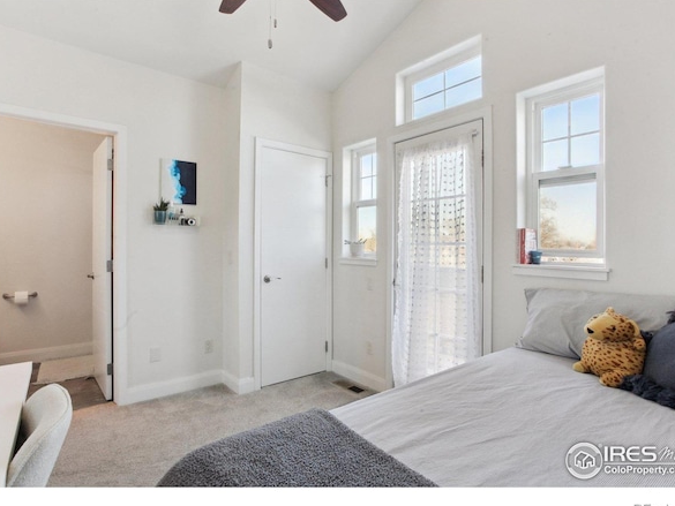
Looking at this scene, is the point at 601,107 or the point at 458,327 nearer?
the point at 601,107

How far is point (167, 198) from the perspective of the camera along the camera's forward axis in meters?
3.06

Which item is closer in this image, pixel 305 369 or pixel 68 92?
pixel 68 92

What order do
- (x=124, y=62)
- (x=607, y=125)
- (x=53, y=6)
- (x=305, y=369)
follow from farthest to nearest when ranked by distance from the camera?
(x=305, y=369) > (x=124, y=62) > (x=53, y=6) > (x=607, y=125)

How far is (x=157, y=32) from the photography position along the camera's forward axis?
8.80ft

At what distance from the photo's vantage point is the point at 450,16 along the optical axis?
105 inches

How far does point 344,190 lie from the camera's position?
3609mm

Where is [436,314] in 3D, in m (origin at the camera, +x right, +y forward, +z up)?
(0.74, 2.72, -0.46)

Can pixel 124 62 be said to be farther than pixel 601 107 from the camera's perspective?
Yes

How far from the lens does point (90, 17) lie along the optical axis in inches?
97.3

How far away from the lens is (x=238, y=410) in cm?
276

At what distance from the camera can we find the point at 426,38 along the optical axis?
9.29 feet

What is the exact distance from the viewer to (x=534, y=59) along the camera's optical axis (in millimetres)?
2209

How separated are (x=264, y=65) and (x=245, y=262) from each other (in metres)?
1.73

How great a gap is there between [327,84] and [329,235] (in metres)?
1.47

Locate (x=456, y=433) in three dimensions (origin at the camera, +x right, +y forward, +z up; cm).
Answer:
(35, 106, -53)

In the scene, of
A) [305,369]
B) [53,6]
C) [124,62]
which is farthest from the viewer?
[305,369]

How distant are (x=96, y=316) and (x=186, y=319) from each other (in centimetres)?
84

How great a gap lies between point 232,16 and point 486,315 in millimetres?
2786

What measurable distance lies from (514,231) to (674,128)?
34.3 inches

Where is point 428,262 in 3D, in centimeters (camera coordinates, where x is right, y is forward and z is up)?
(69, 277, -7)

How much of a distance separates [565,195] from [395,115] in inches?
58.2

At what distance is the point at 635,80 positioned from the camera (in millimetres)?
1823
